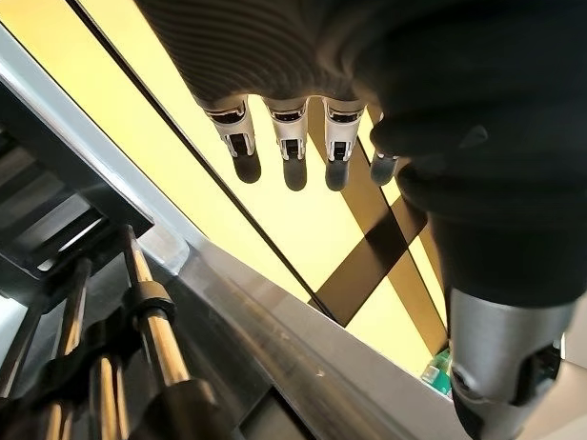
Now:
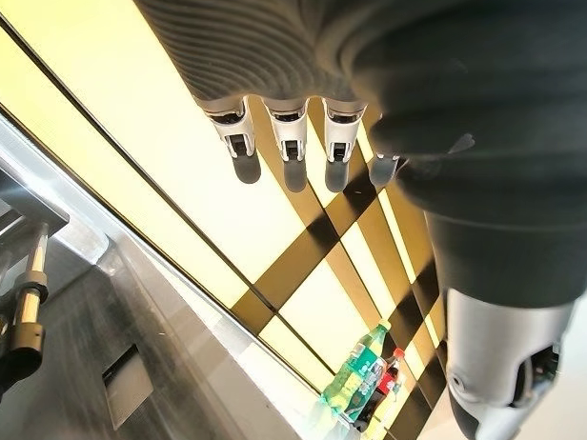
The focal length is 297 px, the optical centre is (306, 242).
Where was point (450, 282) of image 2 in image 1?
on the gripper
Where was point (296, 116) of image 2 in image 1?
on the gripper
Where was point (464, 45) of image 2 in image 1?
on the gripper
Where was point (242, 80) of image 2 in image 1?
on the gripper
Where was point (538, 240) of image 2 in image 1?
on the gripper
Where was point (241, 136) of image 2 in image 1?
on the gripper
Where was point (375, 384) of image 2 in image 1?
hidden
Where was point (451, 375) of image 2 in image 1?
on the gripper
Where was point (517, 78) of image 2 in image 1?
on the gripper
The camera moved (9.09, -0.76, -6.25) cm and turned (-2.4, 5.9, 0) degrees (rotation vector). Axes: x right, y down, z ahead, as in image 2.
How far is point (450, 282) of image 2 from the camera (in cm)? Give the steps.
Same point in image 1: it moves with the camera, so can't triangulate
Depth by eye ~ 7.4 cm
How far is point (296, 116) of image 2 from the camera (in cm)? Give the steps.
Same point in image 1: it moves with the camera, so can't triangulate
Depth by eye ~ 13.8 cm
